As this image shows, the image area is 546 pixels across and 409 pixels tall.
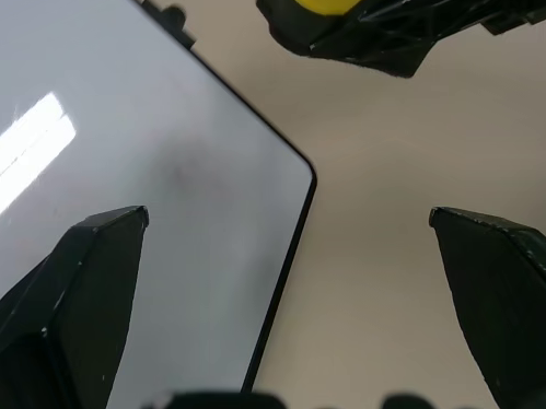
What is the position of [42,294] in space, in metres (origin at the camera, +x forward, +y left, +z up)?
(0.063, 0.034, -0.013)

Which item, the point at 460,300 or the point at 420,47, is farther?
the point at 420,47

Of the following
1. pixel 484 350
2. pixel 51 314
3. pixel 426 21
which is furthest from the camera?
pixel 426 21

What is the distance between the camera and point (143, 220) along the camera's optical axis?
10.7 cm

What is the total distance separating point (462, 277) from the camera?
93mm

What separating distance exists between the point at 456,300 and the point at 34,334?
0.08m

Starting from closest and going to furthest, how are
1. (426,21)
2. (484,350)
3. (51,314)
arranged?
(51,314) → (484,350) → (426,21)

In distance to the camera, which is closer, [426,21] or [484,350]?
[484,350]

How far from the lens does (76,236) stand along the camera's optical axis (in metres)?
0.07

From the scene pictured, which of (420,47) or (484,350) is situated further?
(420,47)

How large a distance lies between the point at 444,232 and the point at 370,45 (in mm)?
66

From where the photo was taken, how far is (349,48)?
5.31 inches

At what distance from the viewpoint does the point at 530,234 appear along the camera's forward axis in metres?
0.08

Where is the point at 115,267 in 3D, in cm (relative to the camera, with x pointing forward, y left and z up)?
(8.1, 3.0, -1.2)

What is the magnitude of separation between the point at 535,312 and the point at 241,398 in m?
0.05

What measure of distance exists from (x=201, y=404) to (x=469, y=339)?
60 mm

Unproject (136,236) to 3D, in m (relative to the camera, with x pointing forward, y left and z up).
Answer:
(0.099, 0.032, -0.007)

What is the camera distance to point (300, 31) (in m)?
0.13

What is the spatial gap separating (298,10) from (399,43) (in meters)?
0.04

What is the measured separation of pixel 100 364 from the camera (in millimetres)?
73

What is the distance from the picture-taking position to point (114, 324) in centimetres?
8.0

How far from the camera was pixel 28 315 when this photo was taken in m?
0.06
